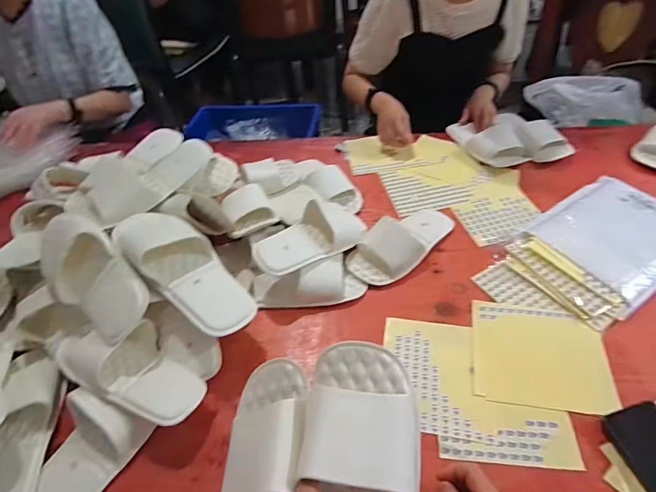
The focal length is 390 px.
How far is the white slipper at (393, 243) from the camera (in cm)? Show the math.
Edge pixels: (364, 283), (437, 210)
True size parallel to the image plane ≈ 18.9 cm
Apparent size = √((437 - 364)² + (283 - 210)²) = 103 px
Distance = focal length × true size / apparent size = 390 × 18.9 / 103 = 71.6 cm
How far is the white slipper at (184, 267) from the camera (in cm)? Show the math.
Edge pixels: (136, 214), (238, 330)
True size parallel to the image plane ≈ 23.3 cm
Apparent size = √((238 - 136)² + (330 - 214)²) = 154 px
Distance = focal length × true size / apparent size = 390 × 23.3 / 154 = 59.0 cm
